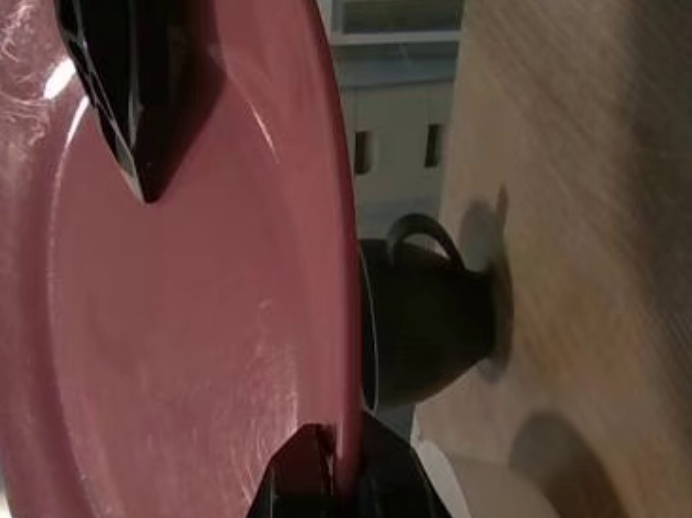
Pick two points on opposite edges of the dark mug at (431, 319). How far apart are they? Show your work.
Real size ~ 8.5 cm
Endpoints: (430, 218), (432, 395)
Size in pixels = sqrt((432 - 430)**2 + (395 - 218)**2) = 177 px
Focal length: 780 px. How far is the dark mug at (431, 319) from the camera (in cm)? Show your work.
Depth = focal length * real size / size in pixels = 780 * 8.5 / 177 = 37.5 cm
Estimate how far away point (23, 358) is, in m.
0.224
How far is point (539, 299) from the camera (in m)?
0.336
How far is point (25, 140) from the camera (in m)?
0.207
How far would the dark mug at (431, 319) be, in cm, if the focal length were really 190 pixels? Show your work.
Depth = focal length * real size / size in pixels = 190 * 8.5 / 177 = 9.1 cm
